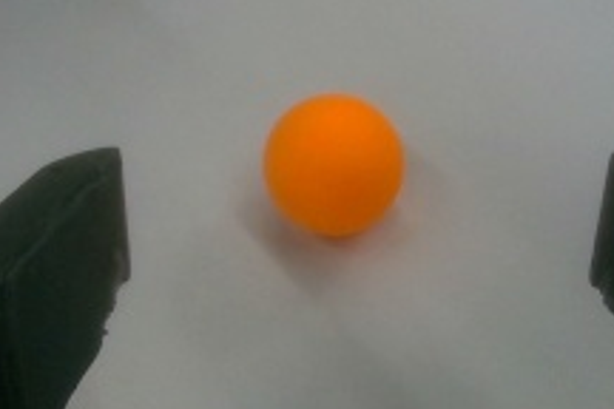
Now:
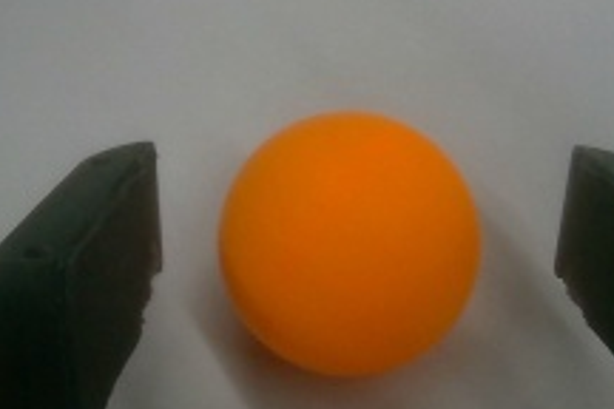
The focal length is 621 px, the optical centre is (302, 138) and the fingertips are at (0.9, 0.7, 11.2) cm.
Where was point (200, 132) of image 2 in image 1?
[240, 140]
